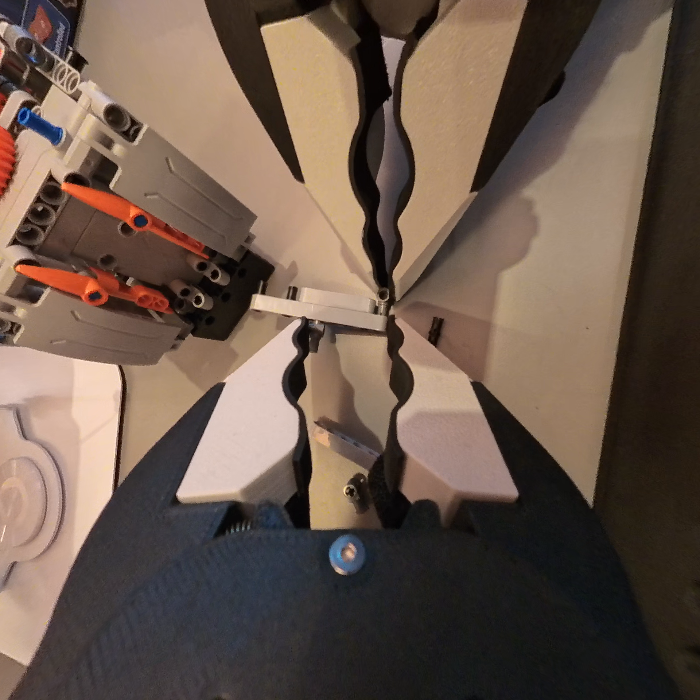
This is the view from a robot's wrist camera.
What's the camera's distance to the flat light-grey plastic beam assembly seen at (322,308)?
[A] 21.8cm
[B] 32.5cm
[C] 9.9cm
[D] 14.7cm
D
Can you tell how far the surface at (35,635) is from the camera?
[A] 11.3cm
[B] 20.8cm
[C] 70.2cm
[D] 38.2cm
B
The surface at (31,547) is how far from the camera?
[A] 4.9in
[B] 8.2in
B
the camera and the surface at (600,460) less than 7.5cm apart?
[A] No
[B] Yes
A
